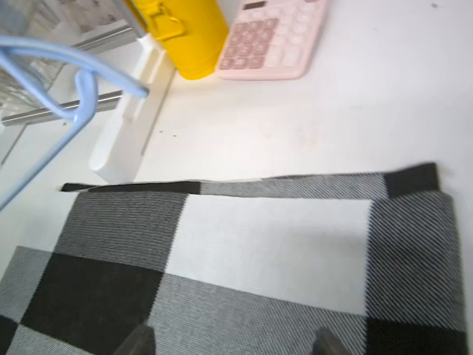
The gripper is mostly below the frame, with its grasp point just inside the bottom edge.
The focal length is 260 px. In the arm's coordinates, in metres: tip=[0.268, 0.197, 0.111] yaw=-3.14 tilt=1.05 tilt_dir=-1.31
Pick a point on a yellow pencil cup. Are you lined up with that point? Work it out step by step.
Yellow pencil cup: pixel (178, 6)
Where the gripper would land if it went straight down: (291, 348)
Offset right in the image ~ -0.072 m
Offset up in the image ~ 0.304 m
Image right, in the arm's axes = (cos(yaw), sin(yaw)) = (cos(-3.14), sin(-3.14)) = (-1.000, -0.002)
Image up, in the arm's axes = (-sin(yaw), cos(yaw)) = (0.002, -1.000)
Move = offset right * image right + offset up * image up = -0.072 * (-1.000, -0.002) + 0.304 * (0.002, -1.000) = (0.073, -0.304) m
Target = tip + move = (0.268, 0.197) + (0.073, -0.304) = (0.341, -0.107) m
Distance to move = sqrt(0.073**2 + (-0.304)**2) = 0.313 m
Lined up (within 0.02 m)? 0.313 >= 0.02, so no
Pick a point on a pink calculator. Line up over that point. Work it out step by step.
Pink calculator: pixel (269, 46)
Where the gripper would land if it went straight down: (291, 348)
Offset right in the image ~ 0.010 m (measured in the arm's xy plane; from this camera angle, the point appears left of the landing spot)
Offset up in the image ~ 0.286 m
Image right, in the arm's axes = (cos(yaw), sin(yaw)) = (cos(-3.14), sin(-3.14)) = (-1.000, -0.002)
Image up, in the arm's axes = (-sin(yaw), cos(yaw)) = (0.002, -1.000)
Move = offset right * image right + offset up * image up = 0.010 * (-1.000, -0.002) + 0.286 * (0.002, -1.000) = (-0.009, -0.286) m
Target = tip + move = (0.268, 0.197) + (-0.009, -0.286) = (0.259, -0.089) m
Distance to move = sqrt((-0.009)**2 + (-0.286)**2) = 0.286 m
Lined up before the move (within 0.02 m)? 0.286 >= 0.02, so no
